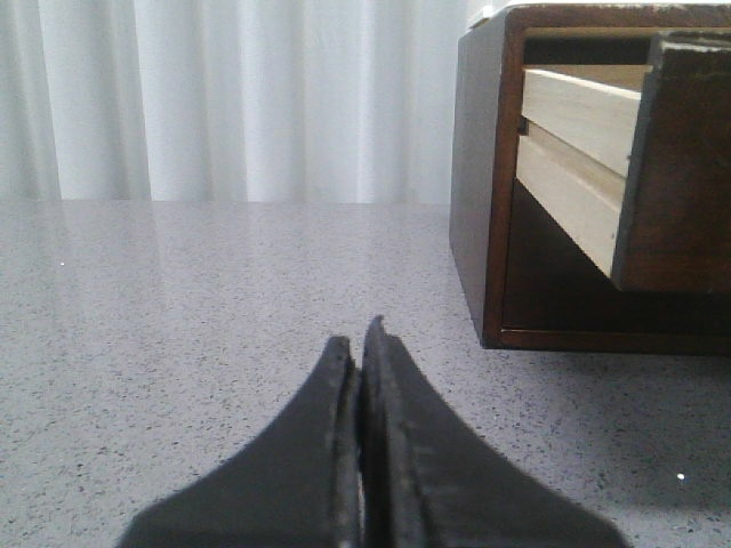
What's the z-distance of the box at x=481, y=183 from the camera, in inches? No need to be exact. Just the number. 15
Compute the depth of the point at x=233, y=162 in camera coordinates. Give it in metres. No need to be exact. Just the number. 0.79
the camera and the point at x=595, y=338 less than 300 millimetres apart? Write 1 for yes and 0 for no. 0
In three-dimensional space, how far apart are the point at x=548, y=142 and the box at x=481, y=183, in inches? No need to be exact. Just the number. 4
